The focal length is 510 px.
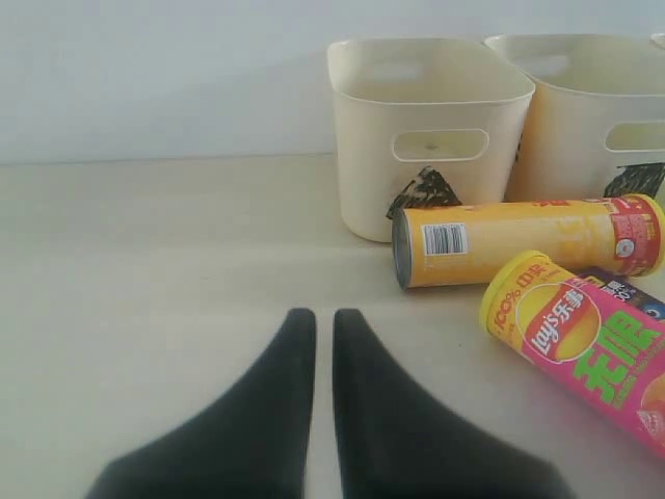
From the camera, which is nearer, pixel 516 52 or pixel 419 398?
pixel 419 398

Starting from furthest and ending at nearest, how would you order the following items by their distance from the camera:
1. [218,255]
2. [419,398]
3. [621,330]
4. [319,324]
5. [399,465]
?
[218,255]
[319,324]
[621,330]
[419,398]
[399,465]

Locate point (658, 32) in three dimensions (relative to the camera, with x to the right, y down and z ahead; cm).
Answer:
(41.1, -24.3, 64.7)

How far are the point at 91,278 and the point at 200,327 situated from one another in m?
0.130

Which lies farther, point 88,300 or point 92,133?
point 92,133

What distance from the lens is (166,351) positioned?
1.263ft

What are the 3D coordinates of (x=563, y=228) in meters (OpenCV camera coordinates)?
(0.188, 0.001, 0.417)

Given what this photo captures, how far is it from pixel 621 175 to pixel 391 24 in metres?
0.311

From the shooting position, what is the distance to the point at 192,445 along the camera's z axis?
6.2 centimetres

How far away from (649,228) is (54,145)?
2.214ft

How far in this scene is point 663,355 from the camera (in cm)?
28.3

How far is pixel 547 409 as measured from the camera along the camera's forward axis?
0.337 m

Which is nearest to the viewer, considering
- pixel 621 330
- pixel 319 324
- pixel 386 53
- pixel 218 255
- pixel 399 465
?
pixel 399 465

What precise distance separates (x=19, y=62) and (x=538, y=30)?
0.626m

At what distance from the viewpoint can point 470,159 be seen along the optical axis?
1.459ft

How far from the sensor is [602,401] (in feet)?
0.983

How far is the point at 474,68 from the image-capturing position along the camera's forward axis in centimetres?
59.1

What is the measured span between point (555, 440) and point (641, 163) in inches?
10.89

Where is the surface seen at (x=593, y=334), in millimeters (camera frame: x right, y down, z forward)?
(158, 64, 309)

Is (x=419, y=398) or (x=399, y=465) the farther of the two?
(x=419, y=398)

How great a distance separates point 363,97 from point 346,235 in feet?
0.715

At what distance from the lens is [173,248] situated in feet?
1.654

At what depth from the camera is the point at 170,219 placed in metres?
0.552
